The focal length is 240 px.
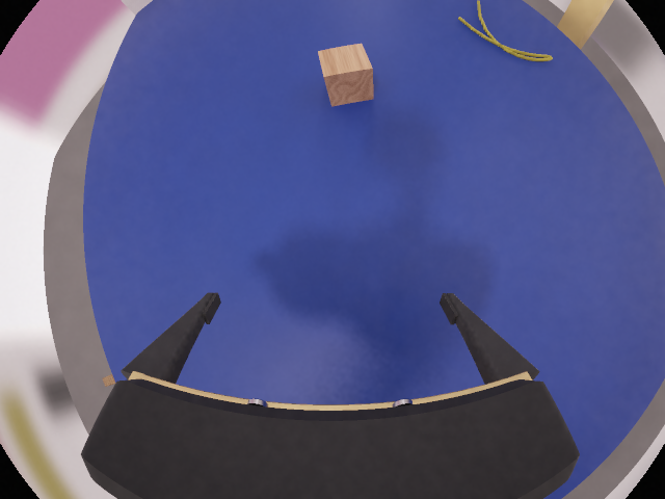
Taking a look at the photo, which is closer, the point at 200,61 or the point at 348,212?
the point at 348,212

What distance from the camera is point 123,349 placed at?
0.567 feet

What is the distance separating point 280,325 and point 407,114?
17.4cm

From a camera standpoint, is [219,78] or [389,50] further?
[219,78]

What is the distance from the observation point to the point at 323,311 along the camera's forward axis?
0.146 meters

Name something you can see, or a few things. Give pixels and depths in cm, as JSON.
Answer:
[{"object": "cube", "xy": [347, 74], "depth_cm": 12.9}]

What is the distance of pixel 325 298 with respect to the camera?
0.146 m

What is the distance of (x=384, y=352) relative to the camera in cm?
13.7

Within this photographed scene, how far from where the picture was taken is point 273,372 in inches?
5.75

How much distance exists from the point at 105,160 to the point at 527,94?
0.514 m

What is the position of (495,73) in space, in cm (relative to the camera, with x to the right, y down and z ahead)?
(15.2, -16.5, 14.4)

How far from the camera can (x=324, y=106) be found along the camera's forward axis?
16.3 centimetres

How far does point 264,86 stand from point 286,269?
0.165 meters

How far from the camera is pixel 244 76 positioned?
0.598ft

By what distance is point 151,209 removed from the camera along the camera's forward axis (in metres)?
0.181

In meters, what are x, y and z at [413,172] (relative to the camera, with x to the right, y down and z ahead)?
(0.053, -0.051, 0.147)

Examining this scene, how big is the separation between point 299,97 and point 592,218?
27.4cm
